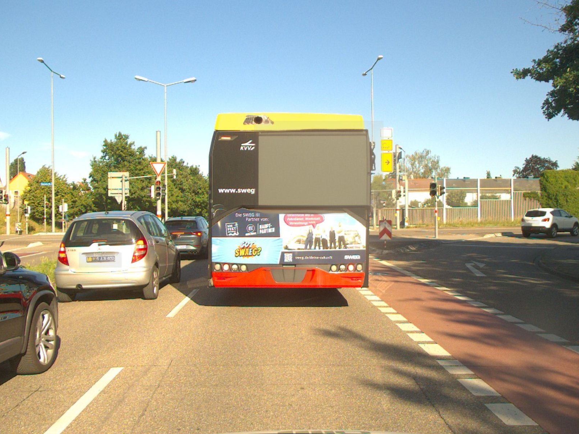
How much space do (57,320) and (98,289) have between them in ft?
14.2

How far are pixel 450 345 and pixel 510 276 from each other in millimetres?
8665

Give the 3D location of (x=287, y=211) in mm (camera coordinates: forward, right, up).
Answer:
(9041, -23, 81)

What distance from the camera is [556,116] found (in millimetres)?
15390

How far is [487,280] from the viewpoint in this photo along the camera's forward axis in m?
14.0

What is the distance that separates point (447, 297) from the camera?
1098 cm

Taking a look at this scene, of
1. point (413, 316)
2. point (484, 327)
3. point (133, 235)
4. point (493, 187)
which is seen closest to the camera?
point (484, 327)

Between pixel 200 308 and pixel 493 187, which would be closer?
pixel 200 308

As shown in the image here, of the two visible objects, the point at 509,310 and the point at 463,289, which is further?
the point at 463,289

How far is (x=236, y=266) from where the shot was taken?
9.04 metres

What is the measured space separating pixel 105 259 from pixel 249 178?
3177 millimetres

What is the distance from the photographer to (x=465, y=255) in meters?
21.7

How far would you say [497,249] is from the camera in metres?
24.8

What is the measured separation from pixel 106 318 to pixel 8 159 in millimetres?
40067

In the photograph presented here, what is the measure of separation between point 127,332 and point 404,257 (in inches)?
562

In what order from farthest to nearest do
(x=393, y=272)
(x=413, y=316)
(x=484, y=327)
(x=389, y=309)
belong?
(x=393, y=272), (x=389, y=309), (x=413, y=316), (x=484, y=327)

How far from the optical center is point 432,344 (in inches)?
274

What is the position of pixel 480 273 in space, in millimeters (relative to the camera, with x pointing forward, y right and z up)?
(15348, 5008, -1432)

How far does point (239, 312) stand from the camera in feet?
30.1

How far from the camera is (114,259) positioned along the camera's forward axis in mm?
10351

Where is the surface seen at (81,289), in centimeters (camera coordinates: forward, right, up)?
(1061, -376, -126)

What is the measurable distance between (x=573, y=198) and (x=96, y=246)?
64753mm

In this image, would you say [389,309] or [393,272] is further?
[393,272]
